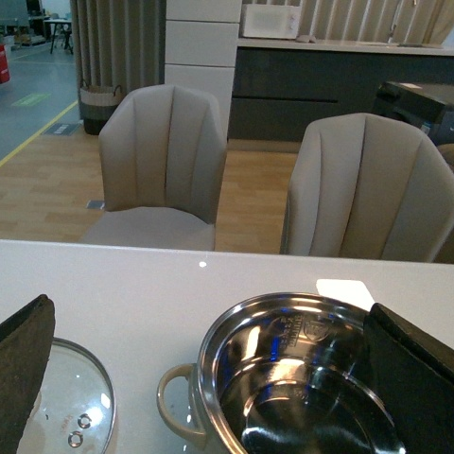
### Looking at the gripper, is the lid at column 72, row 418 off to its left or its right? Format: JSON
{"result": "left"}

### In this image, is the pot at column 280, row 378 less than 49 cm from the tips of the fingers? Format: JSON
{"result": true}

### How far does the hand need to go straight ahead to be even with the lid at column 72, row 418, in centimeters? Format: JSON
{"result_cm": 19.8}

